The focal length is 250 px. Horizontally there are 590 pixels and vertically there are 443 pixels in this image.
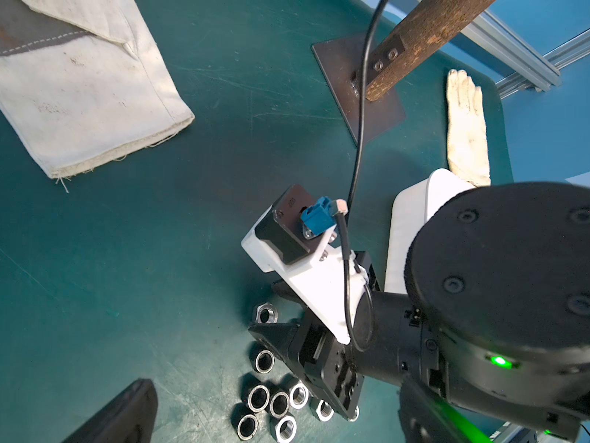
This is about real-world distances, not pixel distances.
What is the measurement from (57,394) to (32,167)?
5.96 inches

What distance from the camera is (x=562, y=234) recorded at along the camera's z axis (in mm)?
79

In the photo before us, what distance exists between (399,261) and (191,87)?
1.019 feet

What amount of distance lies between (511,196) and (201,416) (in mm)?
251

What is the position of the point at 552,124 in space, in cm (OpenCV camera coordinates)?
(58.2, -20.5, 61.9)

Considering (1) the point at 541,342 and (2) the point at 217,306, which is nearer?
(1) the point at 541,342

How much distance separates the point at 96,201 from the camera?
0.604 feet

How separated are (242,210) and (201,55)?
0.152 meters

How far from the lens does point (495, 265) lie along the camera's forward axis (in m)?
0.081

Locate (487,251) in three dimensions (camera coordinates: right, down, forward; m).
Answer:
(0.062, 0.009, 0.084)

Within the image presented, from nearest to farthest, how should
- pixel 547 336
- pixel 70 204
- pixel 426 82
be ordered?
pixel 547 336 < pixel 70 204 < pixel 426 82

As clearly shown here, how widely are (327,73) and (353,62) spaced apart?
6.1 cm

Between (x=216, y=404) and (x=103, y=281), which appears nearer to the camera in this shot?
(x=103, y=281)

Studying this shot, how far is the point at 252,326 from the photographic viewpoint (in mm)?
224

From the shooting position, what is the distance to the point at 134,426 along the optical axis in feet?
0.226

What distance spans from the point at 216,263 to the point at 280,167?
12.2 cm

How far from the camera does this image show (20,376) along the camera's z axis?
0.478 ft

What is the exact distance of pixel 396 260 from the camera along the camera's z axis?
1.128 ft

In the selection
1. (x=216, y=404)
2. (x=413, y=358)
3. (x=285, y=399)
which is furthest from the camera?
(x=285, y=399)

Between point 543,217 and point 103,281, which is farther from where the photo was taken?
point 103,281

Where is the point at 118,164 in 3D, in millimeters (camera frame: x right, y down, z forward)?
(-146, -43, 196)

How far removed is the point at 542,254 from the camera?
0.257 feet

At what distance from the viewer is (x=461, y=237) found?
0.090m
